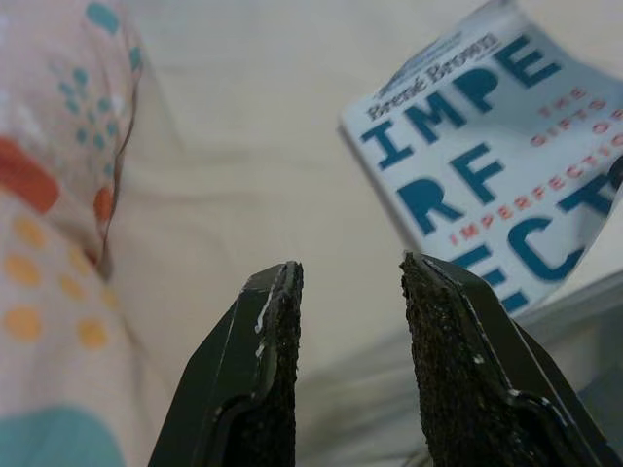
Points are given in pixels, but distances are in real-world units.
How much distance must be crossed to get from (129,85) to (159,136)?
0.278 ft

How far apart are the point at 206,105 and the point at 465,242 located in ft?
0.933

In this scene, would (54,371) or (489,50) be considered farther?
(489,50)

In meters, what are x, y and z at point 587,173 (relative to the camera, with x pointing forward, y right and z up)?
(0.214, 0.154, 0.037)

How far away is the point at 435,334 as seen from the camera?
0.083 m

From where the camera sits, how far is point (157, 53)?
1.610ft

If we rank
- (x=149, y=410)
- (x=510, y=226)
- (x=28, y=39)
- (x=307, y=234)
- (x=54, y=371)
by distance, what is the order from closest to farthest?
(x=54, y=371), (x=149, y=410), (x=510, y=226), (x=307, y=234), (x=28, y=39)

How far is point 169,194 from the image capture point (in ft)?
1.083

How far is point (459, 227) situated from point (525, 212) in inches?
1.41

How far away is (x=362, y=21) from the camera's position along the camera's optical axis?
38.2cm

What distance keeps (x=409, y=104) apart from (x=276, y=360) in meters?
0.261

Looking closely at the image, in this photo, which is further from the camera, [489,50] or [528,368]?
[489,50]

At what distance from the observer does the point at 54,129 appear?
0.863ft

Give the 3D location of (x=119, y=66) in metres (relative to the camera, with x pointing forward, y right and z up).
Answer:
(0.400, -0.196, 0.179)

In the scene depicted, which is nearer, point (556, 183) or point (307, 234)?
point (556, 183)

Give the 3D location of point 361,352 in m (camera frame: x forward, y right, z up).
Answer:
(0.216, 0.028, -0.062)

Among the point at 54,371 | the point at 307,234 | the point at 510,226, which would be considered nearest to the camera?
the point at 54,371

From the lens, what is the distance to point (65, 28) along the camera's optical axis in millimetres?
357

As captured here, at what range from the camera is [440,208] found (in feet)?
0.777

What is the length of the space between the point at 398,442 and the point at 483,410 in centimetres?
20.7

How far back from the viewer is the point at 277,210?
280 millimetres

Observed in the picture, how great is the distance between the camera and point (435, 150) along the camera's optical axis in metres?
0.260

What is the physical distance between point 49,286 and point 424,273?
0.168 m
